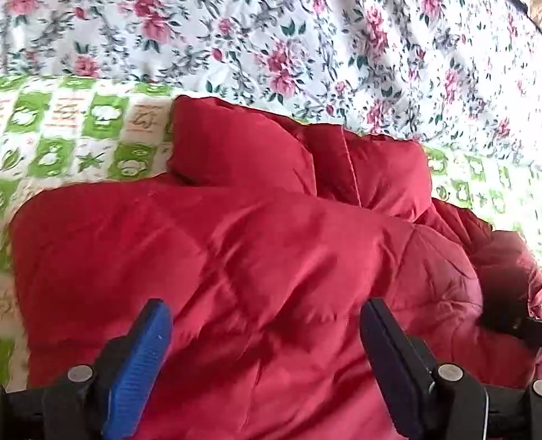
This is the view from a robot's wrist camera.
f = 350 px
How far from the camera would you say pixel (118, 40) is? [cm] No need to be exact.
Roughly 28 centimeters from the viewpoint.
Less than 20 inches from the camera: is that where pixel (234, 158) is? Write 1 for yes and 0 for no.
1
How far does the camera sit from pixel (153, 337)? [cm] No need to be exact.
Somewhere near 10 centimeters.
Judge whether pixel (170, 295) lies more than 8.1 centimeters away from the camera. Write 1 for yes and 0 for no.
1
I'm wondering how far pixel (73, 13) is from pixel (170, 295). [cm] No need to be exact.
Roughly 29 centimeters.
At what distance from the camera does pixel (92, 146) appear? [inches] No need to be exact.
The camera is 11 inches from pixel (92, 146).
